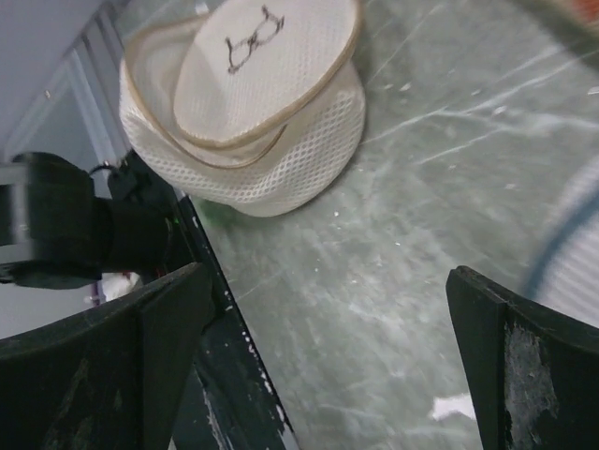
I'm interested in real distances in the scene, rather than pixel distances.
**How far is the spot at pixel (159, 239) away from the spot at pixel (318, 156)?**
16.9 cm

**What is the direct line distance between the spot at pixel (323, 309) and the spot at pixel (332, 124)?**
13.3 cm

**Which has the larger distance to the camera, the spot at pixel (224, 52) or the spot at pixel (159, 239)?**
the spot at pixel (159, 239)

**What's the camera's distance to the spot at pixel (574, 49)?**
22.0 cm

